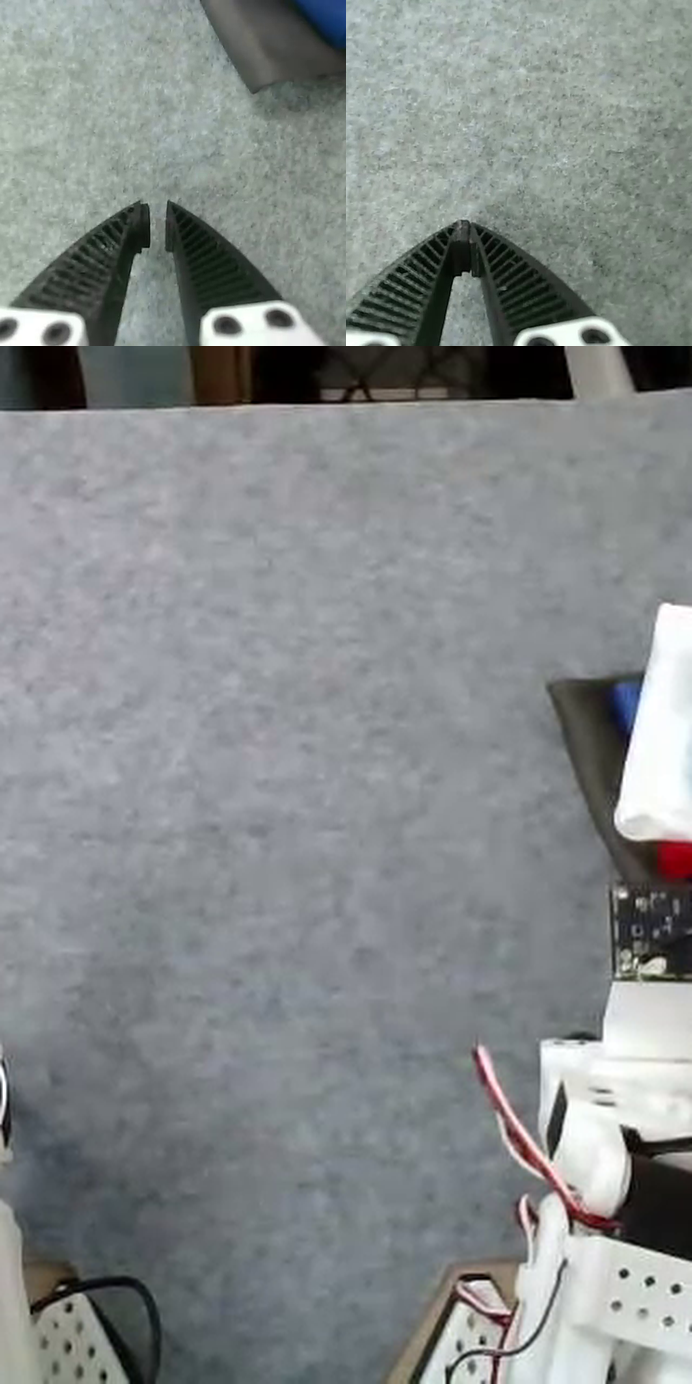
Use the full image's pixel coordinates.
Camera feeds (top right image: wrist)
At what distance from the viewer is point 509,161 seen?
0.447 feet

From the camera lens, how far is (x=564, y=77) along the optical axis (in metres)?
0.140

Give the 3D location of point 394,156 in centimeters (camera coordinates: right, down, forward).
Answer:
(-5.0, -0.7, 13.6)

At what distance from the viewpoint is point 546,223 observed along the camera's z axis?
0.134 m

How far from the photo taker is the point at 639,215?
135 mm

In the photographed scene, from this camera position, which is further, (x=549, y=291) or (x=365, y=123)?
(x=365, y=123)

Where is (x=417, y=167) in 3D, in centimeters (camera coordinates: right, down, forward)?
(-4.0, -0.2, 13.6)

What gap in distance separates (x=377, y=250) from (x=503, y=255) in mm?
60

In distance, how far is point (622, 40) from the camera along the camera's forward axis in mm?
142

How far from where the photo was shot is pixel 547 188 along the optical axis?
13.5cm

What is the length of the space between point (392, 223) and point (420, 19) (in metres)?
0.085

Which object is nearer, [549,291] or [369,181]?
[549,291]

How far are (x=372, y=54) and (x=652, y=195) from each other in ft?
0.411

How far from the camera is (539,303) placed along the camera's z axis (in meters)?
0.085

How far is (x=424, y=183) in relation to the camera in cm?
13.5

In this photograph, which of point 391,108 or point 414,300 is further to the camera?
point 391,108

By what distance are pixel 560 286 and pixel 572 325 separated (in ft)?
0.048

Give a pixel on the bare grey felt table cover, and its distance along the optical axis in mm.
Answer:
(553,109), 139 mm
